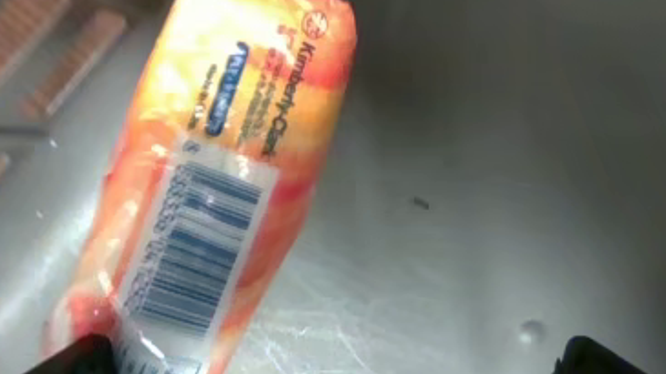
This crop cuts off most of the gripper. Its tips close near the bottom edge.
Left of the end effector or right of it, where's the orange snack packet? Left.
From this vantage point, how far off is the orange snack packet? 86 mm.
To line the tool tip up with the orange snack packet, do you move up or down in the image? Up.
